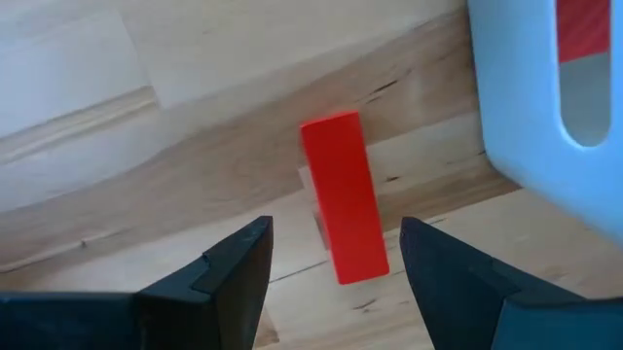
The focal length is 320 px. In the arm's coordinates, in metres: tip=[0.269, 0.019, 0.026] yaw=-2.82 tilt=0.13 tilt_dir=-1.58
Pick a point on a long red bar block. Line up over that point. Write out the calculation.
Long red bar block: at (334, 145)
Going straight down, the gripper lands at: (334, 205)
Gap right in the image: about 0.000 m
Gap up in the image: about 0.028 m
Image right, in the arm's axes = (cos(yaw), sin(yaw)) = (cos(-2.82), sin(-2.82)) = (-0.949, -0.316)
Image up, in the arm's axes = (-sin(yaw), cos(yaw)) = (0.316, -0.949)
Move = gap right * image right + gap up * image up = 0.000 * (-0.949, -0.316) + 0.028 * (0.316, -0.949) = (0.009, -0.027) m
Goal = tip + move = (0.269, 0.019) + (0.009, -0.027) = (0.278, -0.008) m
Distance to move = sqrt(0.009^2 + (-0.027)^2) = 0.028 m
Already lined up (within 0.02 m)? 0.028 >= 0.02, so no
